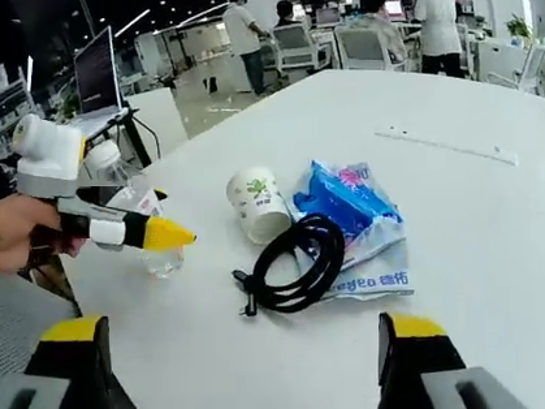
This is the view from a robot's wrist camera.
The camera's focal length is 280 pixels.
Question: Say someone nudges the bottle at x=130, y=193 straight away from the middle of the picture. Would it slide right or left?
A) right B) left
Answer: B

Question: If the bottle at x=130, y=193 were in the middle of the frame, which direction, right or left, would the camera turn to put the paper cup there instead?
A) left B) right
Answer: B

